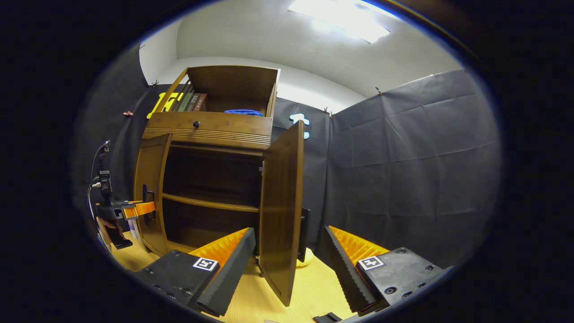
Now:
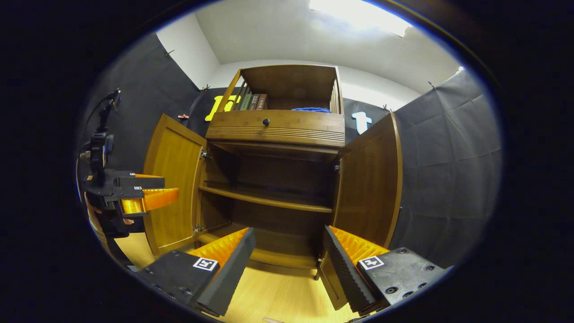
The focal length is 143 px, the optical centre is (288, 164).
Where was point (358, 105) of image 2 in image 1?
[298, 107]
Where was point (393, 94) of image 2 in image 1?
[337, 98]
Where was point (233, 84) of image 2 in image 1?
[177, 82]
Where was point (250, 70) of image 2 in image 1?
[196, 69]
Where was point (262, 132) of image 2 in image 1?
[192, 134]
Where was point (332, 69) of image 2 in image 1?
[275, 72]
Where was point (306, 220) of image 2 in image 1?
[242, 219]
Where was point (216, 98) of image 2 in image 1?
[161, 94]
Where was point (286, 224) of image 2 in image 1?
[223, 224]
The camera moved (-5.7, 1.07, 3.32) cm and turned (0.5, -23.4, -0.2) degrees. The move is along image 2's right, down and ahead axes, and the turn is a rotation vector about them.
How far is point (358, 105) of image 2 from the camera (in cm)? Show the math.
Same point in image 1: (298, 107)
Lens distortion: too large to triangulate
Depth ≈ 119.7 cm
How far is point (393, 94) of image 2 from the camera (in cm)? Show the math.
Same point in image 1: (337, 98)
Lens distortion: too large to triangulate
Depth ≈ 151.9 cm
